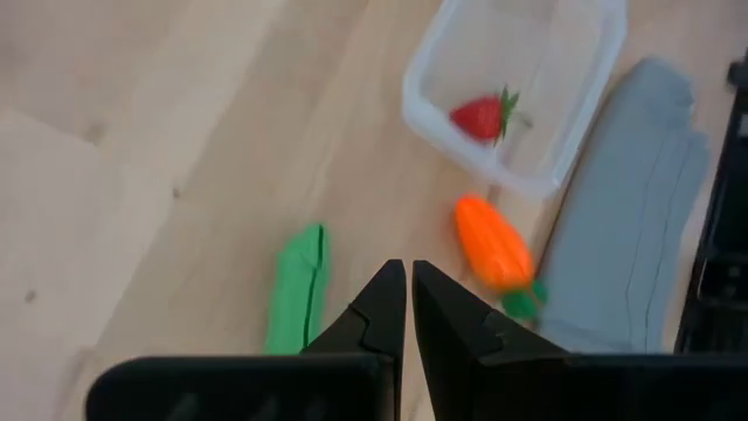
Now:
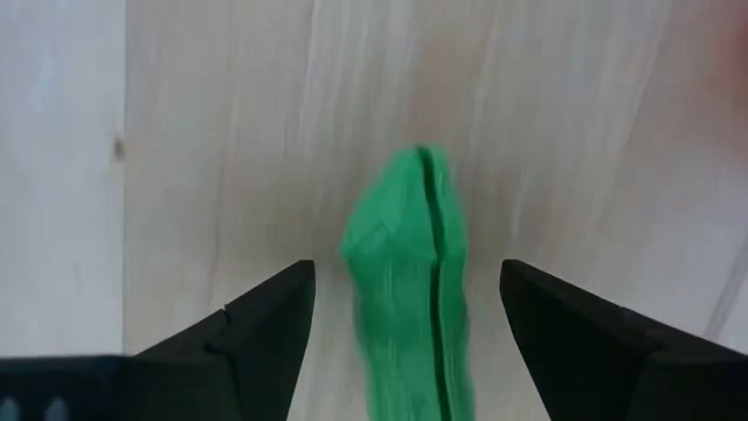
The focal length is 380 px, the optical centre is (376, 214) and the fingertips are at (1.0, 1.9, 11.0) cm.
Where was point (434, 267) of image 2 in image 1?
[314, 269]
